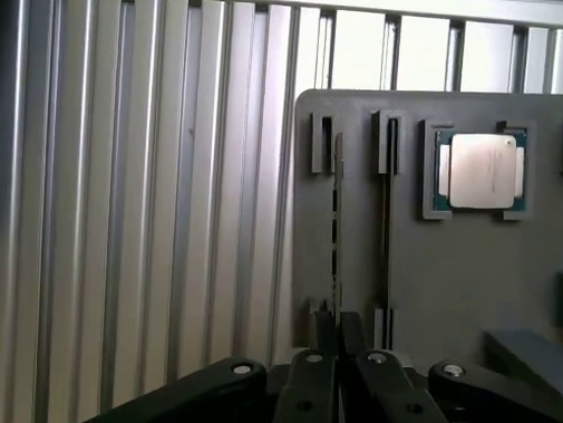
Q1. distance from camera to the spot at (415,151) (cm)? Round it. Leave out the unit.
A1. 26

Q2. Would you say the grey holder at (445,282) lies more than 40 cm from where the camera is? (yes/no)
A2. no

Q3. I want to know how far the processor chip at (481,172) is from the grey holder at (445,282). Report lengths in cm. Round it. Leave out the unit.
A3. 7

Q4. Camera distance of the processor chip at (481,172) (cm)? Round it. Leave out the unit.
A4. 24

